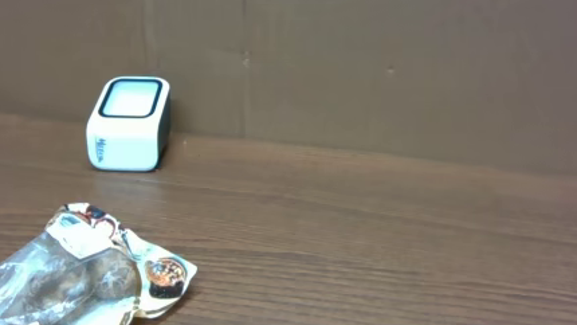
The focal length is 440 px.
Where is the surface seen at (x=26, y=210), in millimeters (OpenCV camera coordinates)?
(-284, 51, 444)

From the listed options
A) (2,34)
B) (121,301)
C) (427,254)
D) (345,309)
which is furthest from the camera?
(2,34)

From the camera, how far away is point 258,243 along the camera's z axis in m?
0.42

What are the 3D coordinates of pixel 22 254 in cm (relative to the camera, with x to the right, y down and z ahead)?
(-20.0, 6.9, 30.5)

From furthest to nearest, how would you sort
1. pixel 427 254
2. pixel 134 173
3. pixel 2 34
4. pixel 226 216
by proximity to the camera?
pixel 2 34
pixel 134 173
pixel 226 216
pixel 427 254

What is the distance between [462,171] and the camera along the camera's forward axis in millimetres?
590

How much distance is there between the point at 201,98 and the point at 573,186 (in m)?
0.50

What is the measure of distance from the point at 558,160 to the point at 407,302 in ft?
1.17

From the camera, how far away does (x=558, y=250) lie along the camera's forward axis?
0.44 meters

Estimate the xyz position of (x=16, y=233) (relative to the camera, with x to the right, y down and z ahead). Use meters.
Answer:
(-0.271, 0.070, 0.406)

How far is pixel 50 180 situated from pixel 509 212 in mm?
533

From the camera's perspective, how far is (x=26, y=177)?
1.656ft

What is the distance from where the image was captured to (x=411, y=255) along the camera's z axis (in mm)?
415

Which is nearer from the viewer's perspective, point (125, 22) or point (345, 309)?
point (345, 309)

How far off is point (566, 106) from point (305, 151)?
322 mm

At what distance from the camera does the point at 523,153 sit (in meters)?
0.59

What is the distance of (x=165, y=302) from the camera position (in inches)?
12.57

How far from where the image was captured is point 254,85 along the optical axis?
2.020 ft

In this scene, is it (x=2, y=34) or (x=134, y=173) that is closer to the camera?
(x=134, y=173)

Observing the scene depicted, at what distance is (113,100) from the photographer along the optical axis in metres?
0.55

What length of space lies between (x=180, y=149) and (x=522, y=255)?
16.71 inches

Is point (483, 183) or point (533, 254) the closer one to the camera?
point (533, 254)

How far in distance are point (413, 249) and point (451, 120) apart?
230 millimetres
